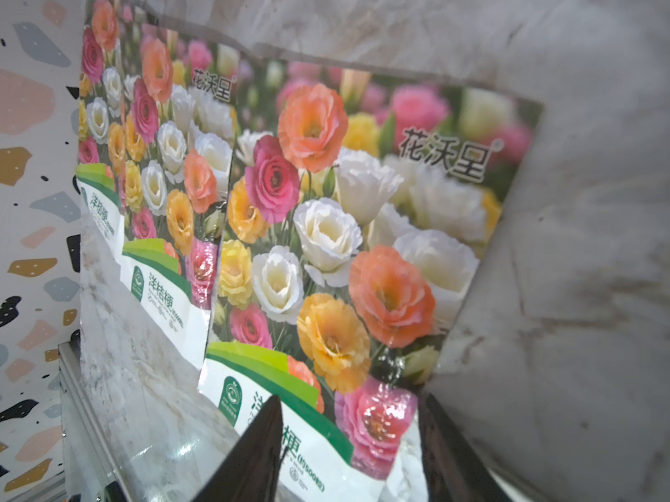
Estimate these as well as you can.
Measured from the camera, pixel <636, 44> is 2 inches away.
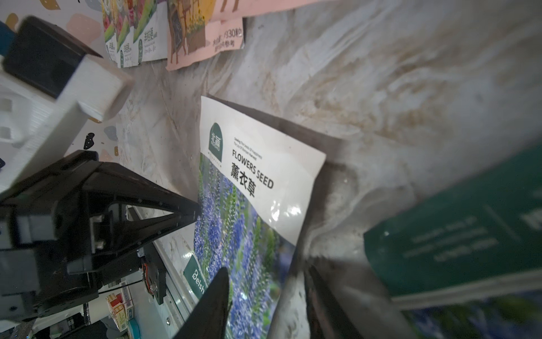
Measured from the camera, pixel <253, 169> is 4 inches away.
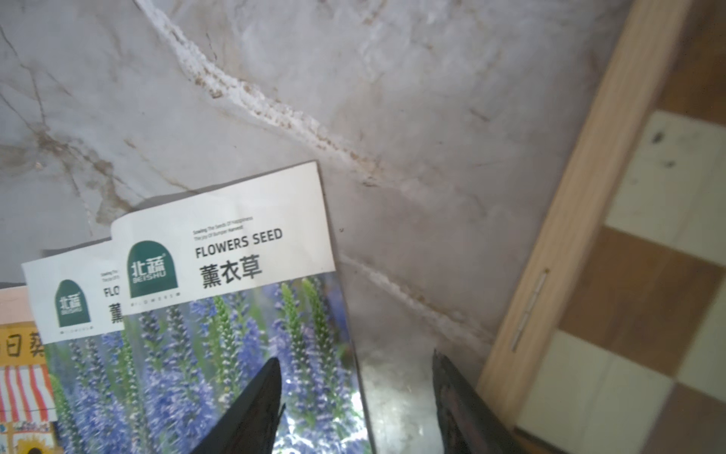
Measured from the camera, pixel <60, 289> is 5 inches away.
